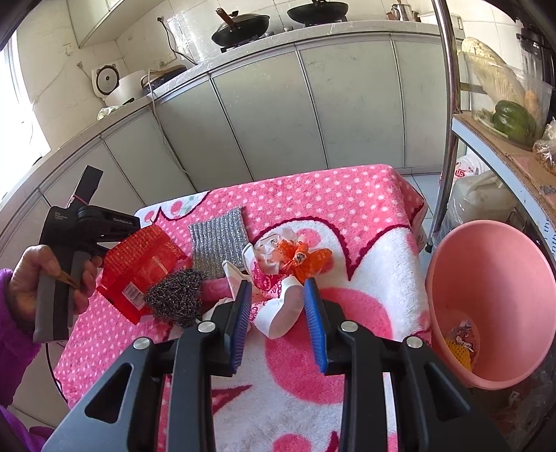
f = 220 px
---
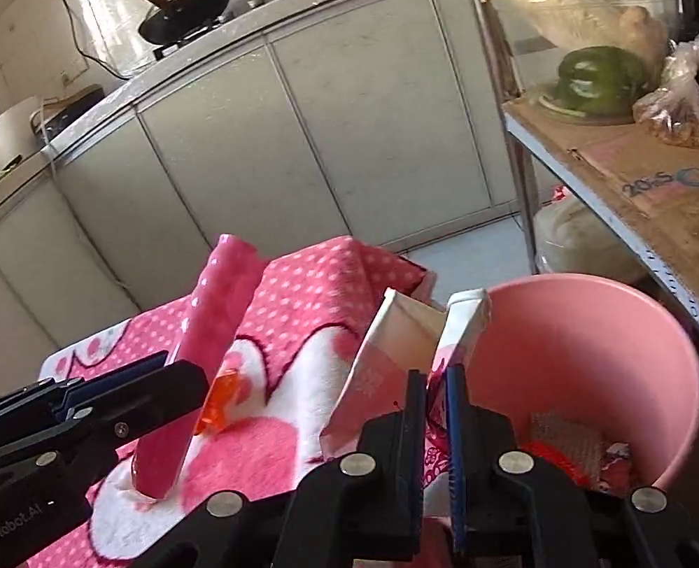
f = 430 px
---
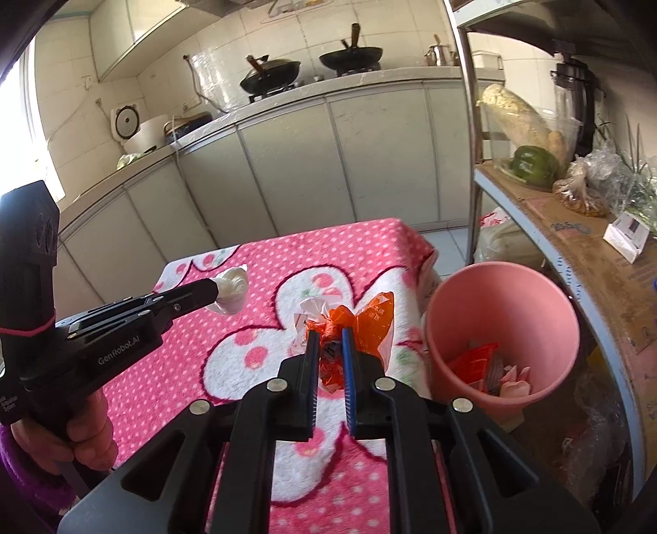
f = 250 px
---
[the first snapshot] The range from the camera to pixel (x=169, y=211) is 38.8 centimeters.
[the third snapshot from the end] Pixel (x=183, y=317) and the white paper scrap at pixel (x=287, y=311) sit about 10.4 centimeters from each other.
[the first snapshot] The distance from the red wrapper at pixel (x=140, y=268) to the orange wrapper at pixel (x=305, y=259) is 19.0 centimeters.
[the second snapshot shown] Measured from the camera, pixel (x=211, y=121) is 99.3 centimeters away.
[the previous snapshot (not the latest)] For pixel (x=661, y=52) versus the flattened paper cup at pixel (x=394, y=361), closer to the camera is the flattened paper cup at pixel (x=394, y=361).
